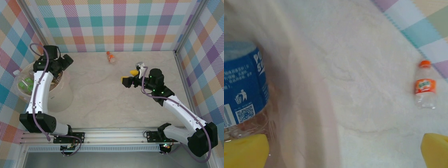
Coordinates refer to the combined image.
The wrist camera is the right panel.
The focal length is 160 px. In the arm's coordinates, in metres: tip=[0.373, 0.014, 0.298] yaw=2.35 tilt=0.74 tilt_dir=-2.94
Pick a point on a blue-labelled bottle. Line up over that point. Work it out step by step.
Blue-labelled bottle: pixel (238, 94)
Going straight down, the gripper lands at: (286, 116)
Error right in the picture ≈ -0.060 m
Error up in the picture ≈ 0.029 m
Picture right, in the arm's axes = (cos(yaw), sin(yaw)) = (cos(2.35), sin(2.35)) = (-0.703, 0.711)
Picture up, in the arm's axes = (-sin(yaw), cos(yaw)) = (-0.711, -0.703)
Move = error right * picture right + error up * picture up = -0.060 * (-0.703, 0.711) + 0.029 * (-0.711, -0.703) = (0.022, -0.063) m
New position = tip + move = (0.373, 0.014) + (0.022, -0.063) = (0.395, -0.049) m
Distance to move = sqrt(0.022^2 + (-0.063)^2) = 0.067 m
Already lined up (within 0.02 m)? 0.067 >= 0.02, so no
